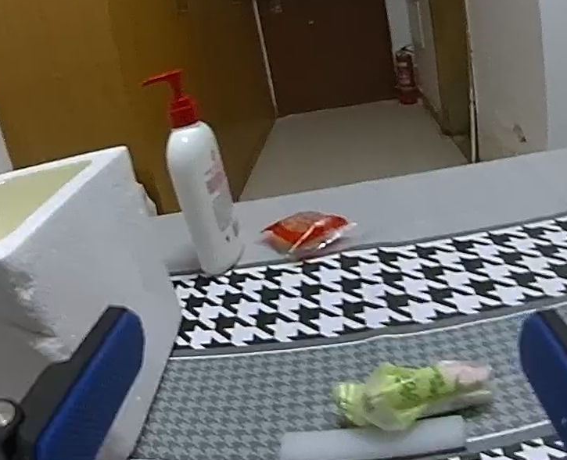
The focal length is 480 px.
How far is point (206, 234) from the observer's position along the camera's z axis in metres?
0.454

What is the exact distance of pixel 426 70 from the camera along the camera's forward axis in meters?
3.047

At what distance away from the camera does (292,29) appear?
11.919ft

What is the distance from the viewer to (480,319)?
13.06 inches

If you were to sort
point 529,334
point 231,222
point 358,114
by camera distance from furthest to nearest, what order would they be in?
point 358,114 → point 231,222 → point 529,334

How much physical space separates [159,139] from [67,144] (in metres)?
0.338

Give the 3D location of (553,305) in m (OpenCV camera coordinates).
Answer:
(0.201, 0.062, 0.318)

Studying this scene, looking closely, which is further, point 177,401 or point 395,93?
point 395,93

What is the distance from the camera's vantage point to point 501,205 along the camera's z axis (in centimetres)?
46.9

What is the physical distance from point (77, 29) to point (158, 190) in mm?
614

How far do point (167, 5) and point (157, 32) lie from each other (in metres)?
0.195

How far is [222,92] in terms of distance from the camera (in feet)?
8.233

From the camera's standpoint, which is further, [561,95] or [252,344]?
[561,95]

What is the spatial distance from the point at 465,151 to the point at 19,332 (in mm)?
2597

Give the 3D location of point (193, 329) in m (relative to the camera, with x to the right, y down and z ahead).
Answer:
(-0.078, 0.086, 0.404)

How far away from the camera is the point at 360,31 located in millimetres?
3577

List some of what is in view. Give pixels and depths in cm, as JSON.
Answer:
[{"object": "table", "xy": [525, 184], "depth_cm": 49.7}]

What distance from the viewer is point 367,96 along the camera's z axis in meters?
3.824
